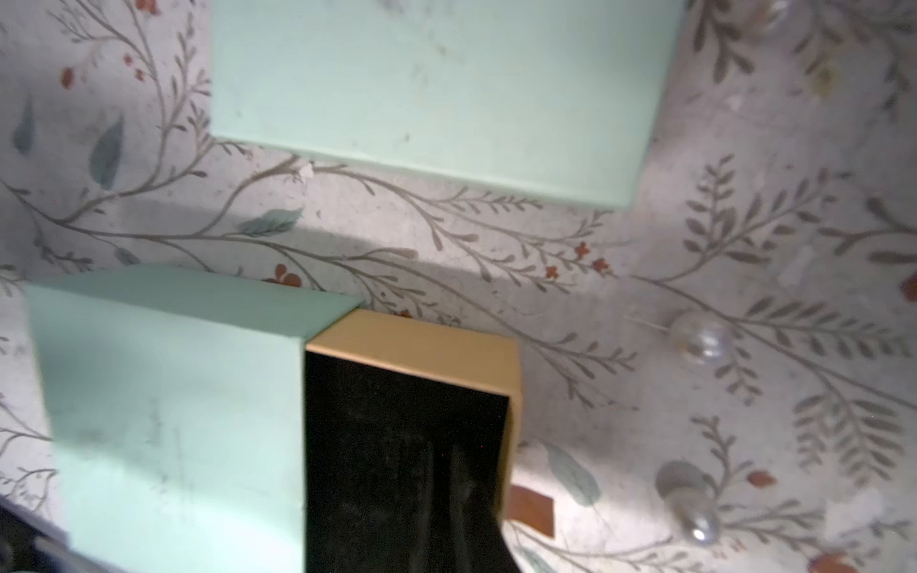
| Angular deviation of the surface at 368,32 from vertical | 89 degrees |
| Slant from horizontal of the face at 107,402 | 4 degrees |
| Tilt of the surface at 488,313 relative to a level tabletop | 0 degrees |
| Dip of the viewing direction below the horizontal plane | 73 degrees |
